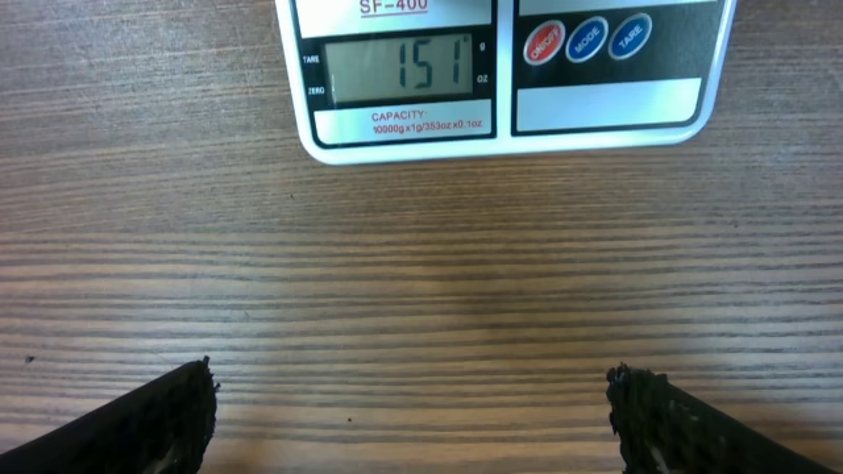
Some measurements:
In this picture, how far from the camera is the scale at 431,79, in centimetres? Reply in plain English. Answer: In camera coordinates, the scale at 431,79 has a depth of 15.1 cm.
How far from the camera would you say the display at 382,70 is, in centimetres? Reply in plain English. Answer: In camera coordinates, the display at 382,70 has a depth of 15.0 cm.
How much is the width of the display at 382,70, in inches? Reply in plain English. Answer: The real-world width of the display at 382,70 is close to 0.8 in.
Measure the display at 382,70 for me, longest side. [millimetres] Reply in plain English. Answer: The true length of the display at 382,70, not its pixel size, is 50 mm.
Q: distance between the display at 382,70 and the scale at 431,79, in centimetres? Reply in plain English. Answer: In the real scene, the display at 382,70 and the scale at 431,79 are separated by 1.7 cm, point to point.
